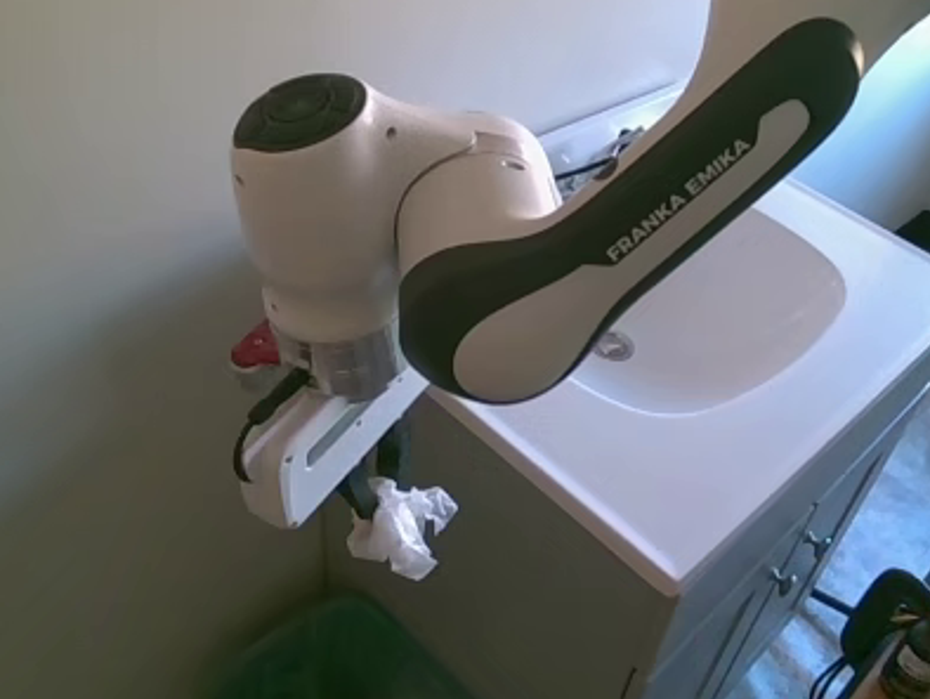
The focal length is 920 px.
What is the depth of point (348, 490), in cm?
68.3
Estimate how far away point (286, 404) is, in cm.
55.8
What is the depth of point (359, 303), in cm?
52.6
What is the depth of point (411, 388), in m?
0.658
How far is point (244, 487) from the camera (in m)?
0.575
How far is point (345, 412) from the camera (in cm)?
59.7
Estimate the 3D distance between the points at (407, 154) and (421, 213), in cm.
3.2
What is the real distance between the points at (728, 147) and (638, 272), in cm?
7.3
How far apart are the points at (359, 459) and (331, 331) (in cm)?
14.4
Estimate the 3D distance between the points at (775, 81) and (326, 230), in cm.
23.4
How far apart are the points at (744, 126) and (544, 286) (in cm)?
11.7
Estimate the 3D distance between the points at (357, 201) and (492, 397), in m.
0.124
